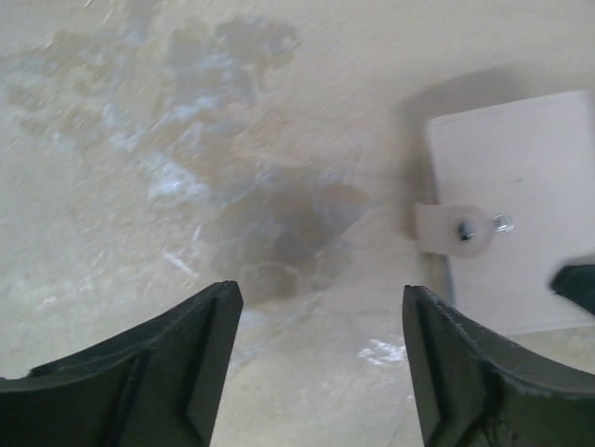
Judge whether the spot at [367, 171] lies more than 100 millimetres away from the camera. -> yep
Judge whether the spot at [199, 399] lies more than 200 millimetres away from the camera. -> nope
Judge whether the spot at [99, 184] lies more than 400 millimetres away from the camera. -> nope
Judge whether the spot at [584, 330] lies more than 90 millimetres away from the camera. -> yep
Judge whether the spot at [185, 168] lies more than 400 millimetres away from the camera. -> nope
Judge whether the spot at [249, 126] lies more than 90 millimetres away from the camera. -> yep
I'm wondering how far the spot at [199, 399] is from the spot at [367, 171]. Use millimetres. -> 129 millimetres
